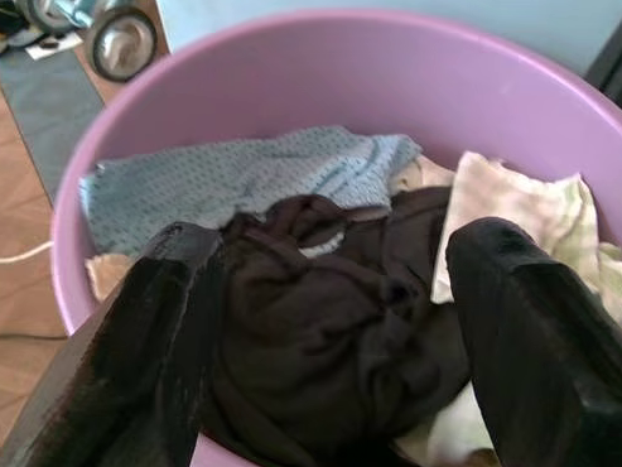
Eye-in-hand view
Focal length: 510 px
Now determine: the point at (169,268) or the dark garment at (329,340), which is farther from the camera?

The dark garment at (329,340).

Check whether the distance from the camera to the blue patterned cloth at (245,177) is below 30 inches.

Yes.

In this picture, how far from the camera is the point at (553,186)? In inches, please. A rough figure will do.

About 13 inches.

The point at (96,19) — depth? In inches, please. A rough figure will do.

About 40 inches.

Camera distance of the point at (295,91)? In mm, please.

About 384 millimetres.

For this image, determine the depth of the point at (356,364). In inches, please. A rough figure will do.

About 10 inches.

